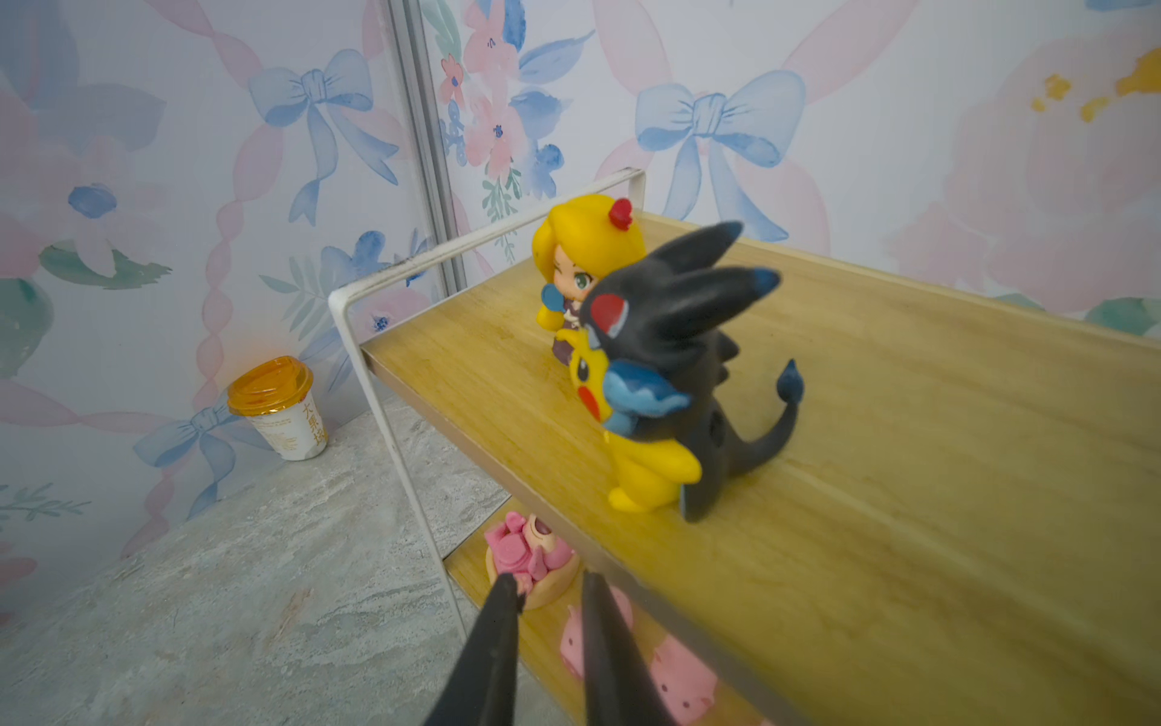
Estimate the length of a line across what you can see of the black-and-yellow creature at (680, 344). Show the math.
Physical span ~ 5.8 cm
Endpoints: (651, 252), (724, 483)
Apparent span = sqrt((724 - 651)**2 + (483 - 252)**2) = 242 px
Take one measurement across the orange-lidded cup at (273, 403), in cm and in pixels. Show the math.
Physical span ~ 12.1 cm
Endpoints: (264, 363), (287, 459)
Apparent span = sqrt((287 - 264)**2 + (459 - 363)**2) = 99 px
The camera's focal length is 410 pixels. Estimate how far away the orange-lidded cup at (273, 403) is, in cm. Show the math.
Depth = focal length * physical span / apparent span = 410 * 12.1 / 99 = 50.1 cm
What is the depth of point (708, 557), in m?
0.10
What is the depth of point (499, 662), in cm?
6.7
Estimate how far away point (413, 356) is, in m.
0.16
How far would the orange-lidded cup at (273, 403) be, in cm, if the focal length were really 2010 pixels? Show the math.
Depth = focal length * physical span / apparent span = 2010 * 12.1 / 99 = 245.7 cm
